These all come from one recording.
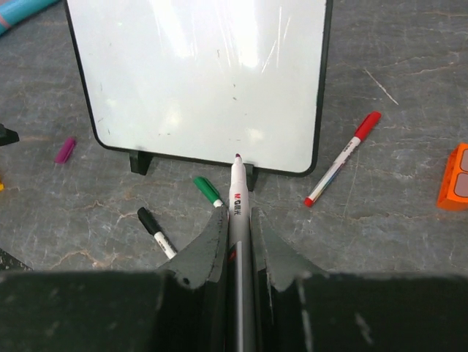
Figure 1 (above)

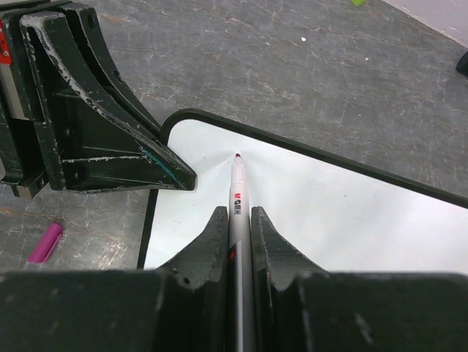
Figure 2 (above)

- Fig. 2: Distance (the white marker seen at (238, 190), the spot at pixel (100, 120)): 93 mm
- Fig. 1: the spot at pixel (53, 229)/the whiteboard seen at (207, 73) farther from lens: the spot at pixel (53, 229)
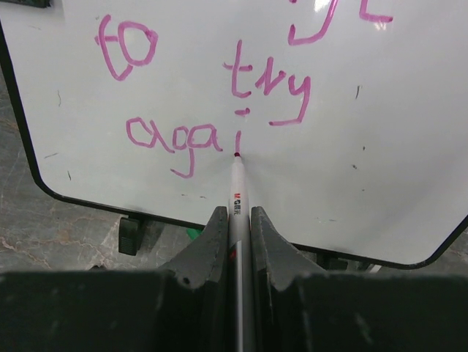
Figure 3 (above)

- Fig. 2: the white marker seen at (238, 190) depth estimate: 159 mm
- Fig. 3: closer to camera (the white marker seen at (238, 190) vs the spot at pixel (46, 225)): the white marker seen at (238, 190)
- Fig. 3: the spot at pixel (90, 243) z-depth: 249 mm
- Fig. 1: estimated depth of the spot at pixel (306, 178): 370 mm
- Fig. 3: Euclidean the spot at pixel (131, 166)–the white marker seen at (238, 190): 85 mm
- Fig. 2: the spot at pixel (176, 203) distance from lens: 229 mm
